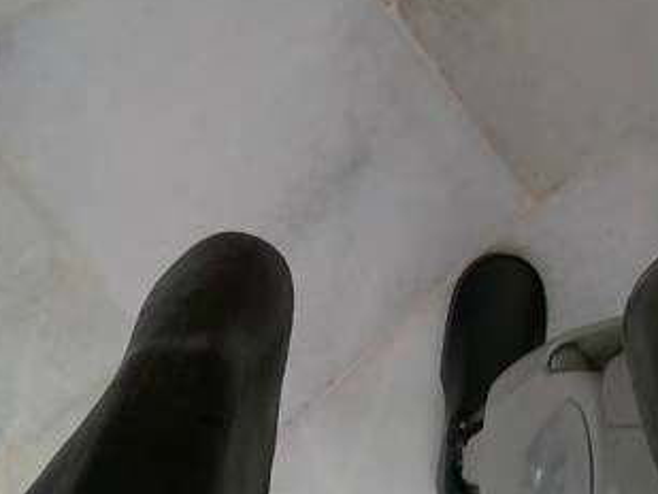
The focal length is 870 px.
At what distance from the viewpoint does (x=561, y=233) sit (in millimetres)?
623

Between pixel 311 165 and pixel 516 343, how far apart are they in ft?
0.643

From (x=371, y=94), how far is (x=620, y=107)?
18.1 centimetres

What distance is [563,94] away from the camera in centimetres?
61.8

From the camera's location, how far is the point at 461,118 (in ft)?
2.054

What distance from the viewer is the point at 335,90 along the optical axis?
634 mm

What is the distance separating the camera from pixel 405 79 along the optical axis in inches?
24.75

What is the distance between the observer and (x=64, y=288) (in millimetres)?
664

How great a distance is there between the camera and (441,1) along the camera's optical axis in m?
0.623

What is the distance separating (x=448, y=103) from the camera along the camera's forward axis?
2.055ft

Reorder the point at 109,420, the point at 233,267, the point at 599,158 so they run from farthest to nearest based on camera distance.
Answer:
the point at 599,158, the point at 233,267, the point at 109,420

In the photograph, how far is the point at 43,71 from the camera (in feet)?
2.153

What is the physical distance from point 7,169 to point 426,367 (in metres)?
0.344

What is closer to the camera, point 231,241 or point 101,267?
point 231,241

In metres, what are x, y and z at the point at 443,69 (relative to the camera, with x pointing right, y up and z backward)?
(0.084, 0.129, -0.625)

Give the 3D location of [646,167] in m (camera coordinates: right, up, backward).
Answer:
(0.230, 0.058, -0.614)

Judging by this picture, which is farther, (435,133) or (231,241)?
(435,133)

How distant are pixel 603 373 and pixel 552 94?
0.359m

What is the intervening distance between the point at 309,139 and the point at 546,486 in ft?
1.257

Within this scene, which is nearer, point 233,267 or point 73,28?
point 233,267

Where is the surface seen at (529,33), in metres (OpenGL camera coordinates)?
(0.145, 0.155, -0.618)

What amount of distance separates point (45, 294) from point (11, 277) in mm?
29

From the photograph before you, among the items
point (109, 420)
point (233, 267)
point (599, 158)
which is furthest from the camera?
point (599, 158)
